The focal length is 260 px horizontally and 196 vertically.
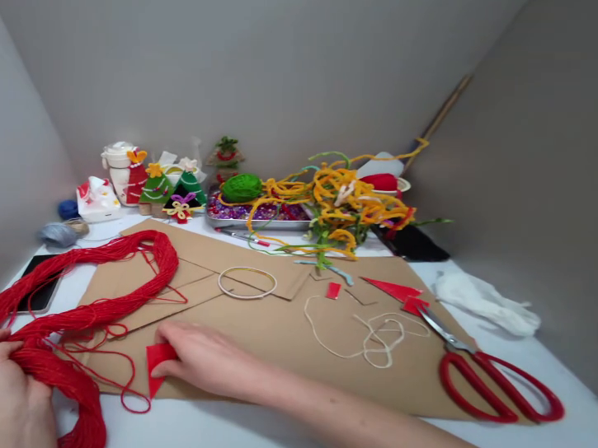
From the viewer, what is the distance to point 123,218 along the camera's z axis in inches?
20.36

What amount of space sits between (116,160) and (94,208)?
0.15 m

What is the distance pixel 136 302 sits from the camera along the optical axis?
0.30 meters

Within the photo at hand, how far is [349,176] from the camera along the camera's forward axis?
552 millimetres

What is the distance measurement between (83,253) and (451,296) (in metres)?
0.60

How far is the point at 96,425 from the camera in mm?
180

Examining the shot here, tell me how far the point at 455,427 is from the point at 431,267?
0.30 metres

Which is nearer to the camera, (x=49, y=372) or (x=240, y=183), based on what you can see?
(x=49, y=372)

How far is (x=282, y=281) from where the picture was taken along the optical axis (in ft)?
1.42

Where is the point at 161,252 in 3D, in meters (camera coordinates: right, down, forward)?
(-0.226, 0.062, 0.407)

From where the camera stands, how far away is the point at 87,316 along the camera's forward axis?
0.24m

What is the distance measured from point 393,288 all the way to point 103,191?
1.970 ft

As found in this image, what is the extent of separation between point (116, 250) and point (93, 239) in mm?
101

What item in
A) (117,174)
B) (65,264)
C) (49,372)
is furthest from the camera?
(117,174)

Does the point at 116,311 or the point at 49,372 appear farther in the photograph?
the point at 116,311

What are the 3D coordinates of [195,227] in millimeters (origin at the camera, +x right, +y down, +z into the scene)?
(-211, 4, 540)

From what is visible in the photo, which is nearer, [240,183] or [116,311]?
[116,311]

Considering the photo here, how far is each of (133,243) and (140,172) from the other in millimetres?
216

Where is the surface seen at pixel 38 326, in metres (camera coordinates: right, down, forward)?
(-0.286, 0.157, 0.195)

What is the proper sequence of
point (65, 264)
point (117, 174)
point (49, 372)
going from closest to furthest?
point (49, 372)
point (65, 264)
point (117, 174)

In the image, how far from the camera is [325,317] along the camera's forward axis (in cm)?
39.6

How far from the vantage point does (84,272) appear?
1.122 feet

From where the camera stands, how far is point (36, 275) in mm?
281
